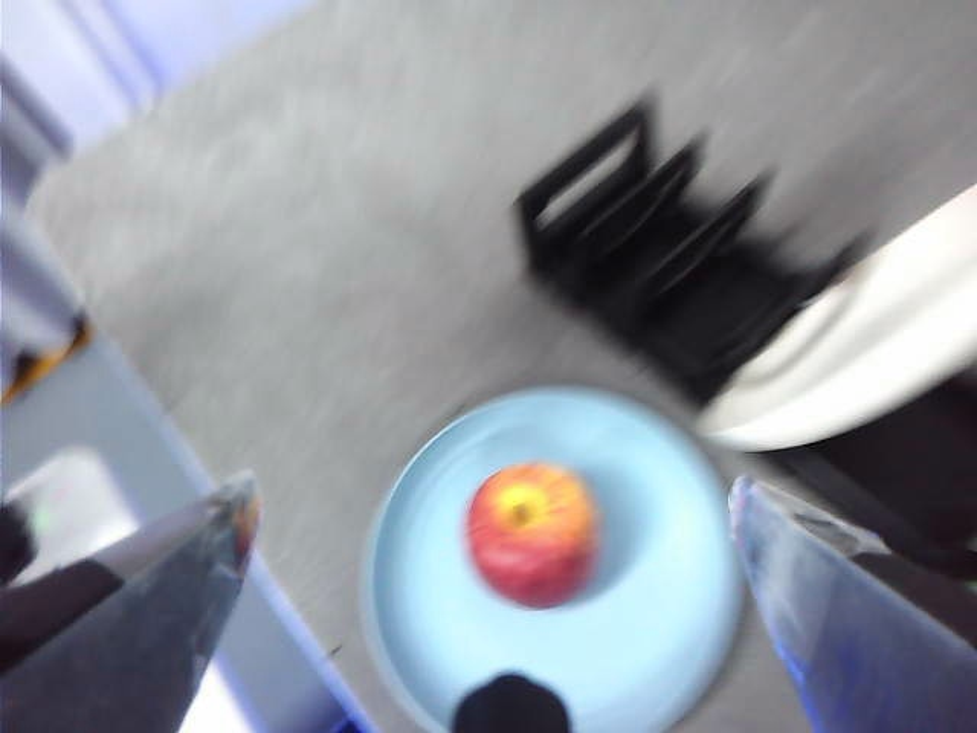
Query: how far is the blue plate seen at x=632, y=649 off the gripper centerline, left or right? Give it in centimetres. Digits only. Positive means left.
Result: -7.0
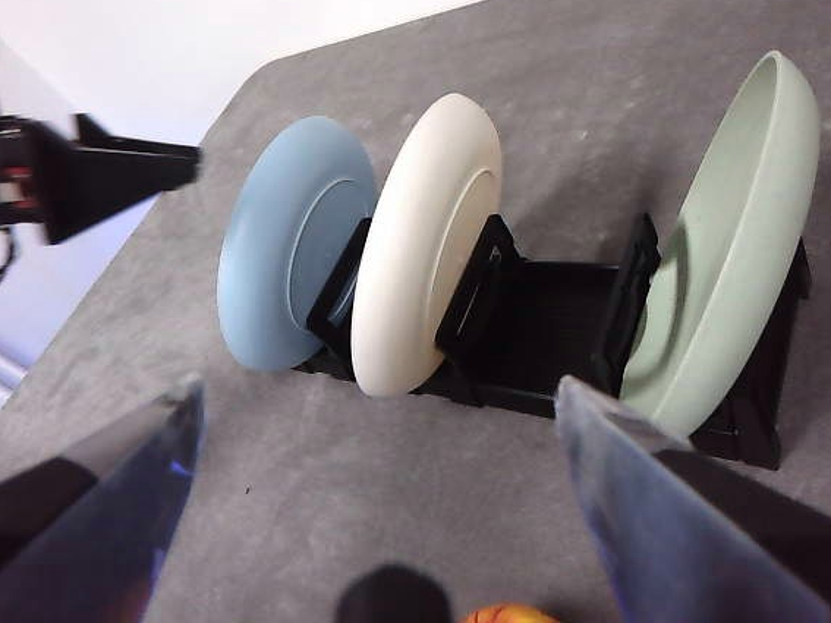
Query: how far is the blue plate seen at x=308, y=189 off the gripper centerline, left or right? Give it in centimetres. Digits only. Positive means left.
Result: 5.1
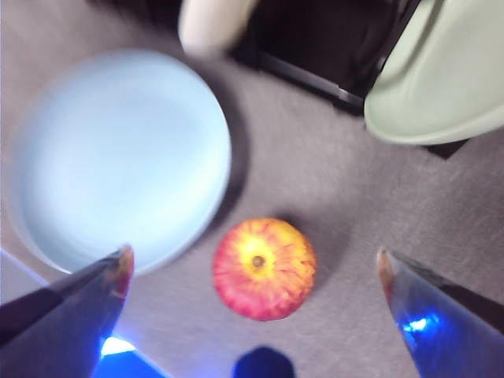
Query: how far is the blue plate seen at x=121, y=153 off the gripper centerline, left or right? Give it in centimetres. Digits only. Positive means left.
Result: 12.6
